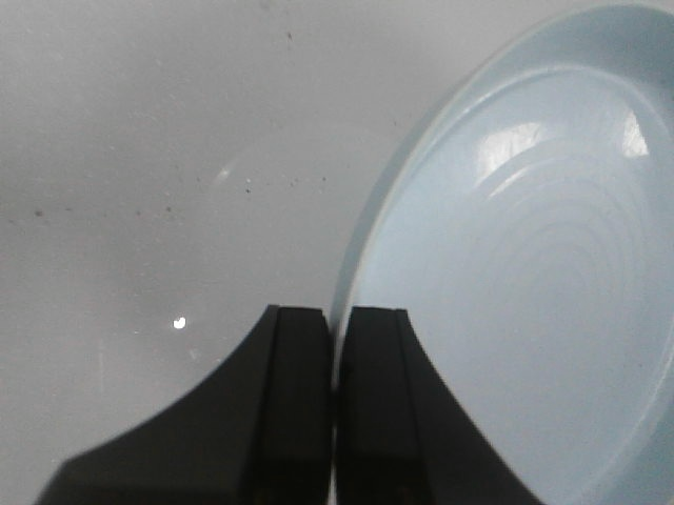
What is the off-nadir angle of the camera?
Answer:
23°
